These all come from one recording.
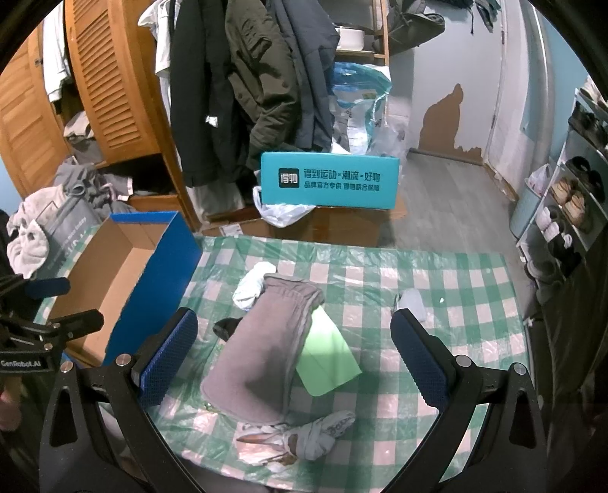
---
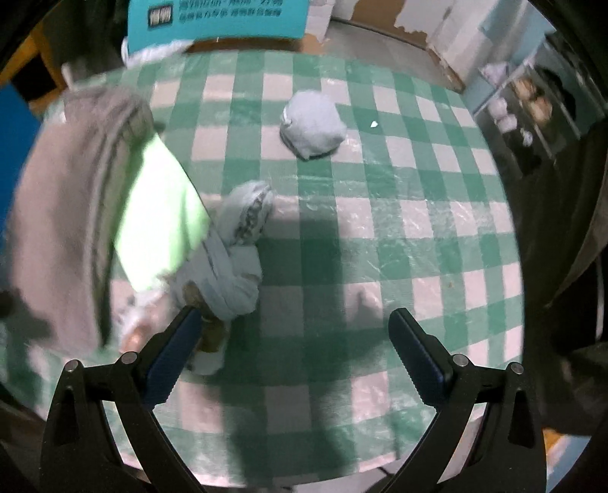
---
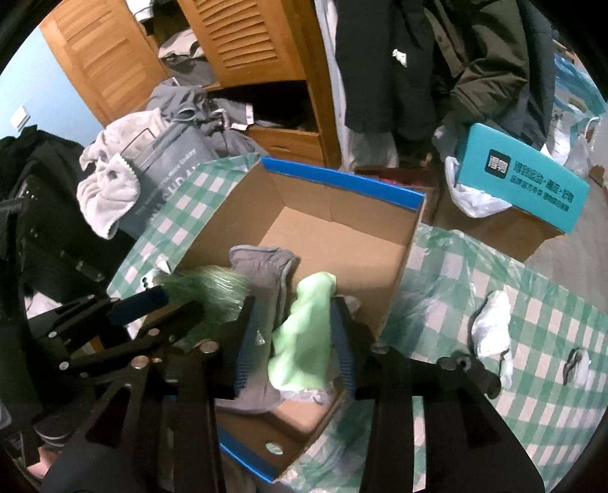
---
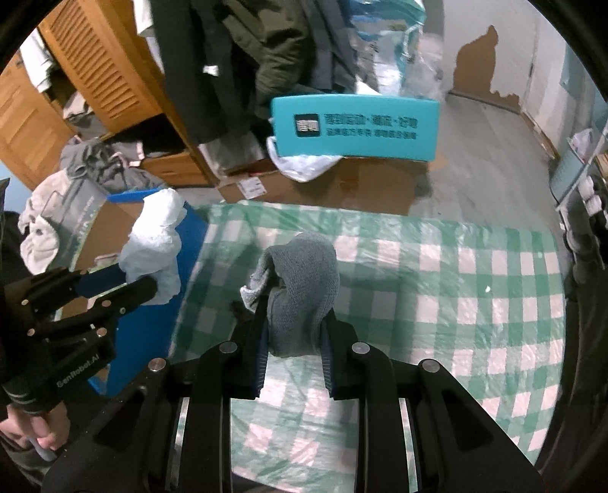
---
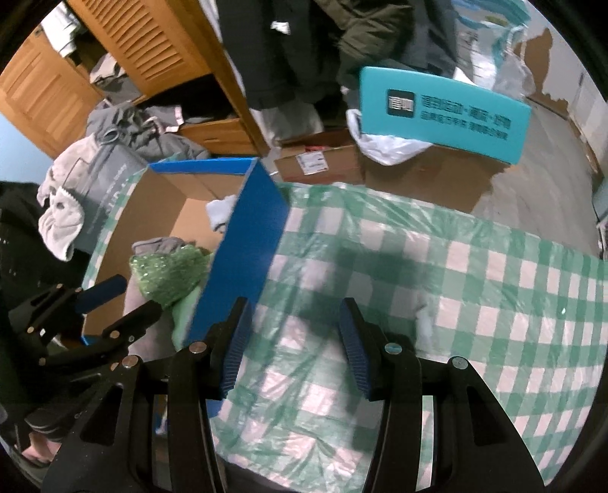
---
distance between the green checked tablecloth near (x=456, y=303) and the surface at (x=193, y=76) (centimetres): 84.4
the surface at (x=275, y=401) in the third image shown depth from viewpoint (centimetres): 23.5
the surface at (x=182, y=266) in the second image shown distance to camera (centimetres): 11.9
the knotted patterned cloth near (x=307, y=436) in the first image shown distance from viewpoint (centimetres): 19.2
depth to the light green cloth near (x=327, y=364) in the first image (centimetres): 29.5
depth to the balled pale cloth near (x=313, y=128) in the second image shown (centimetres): 15.2
